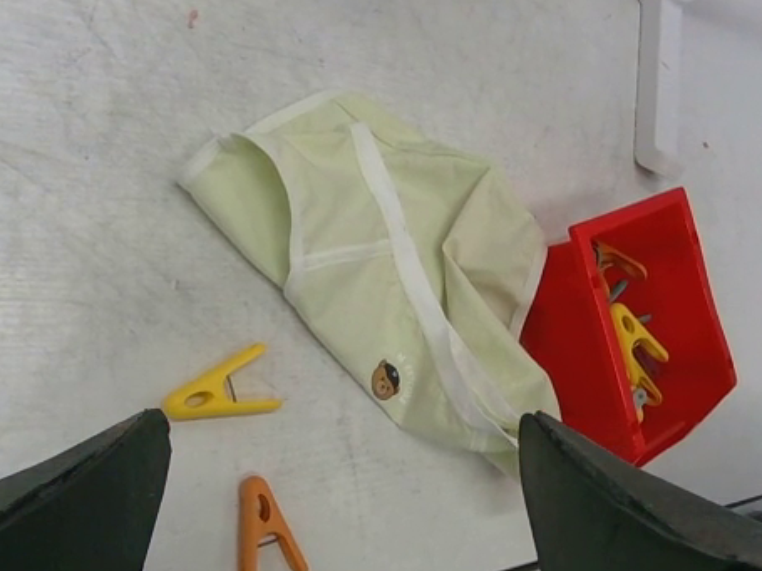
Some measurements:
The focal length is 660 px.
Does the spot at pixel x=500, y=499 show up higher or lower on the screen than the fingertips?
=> Lower.
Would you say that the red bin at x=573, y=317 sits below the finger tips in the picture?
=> No.
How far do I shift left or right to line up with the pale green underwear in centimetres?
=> Right by 1.4 cm.
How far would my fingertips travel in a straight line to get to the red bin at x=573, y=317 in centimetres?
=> 27.9 cm.
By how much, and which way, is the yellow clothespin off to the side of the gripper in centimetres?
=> Left by 6.8 cm.
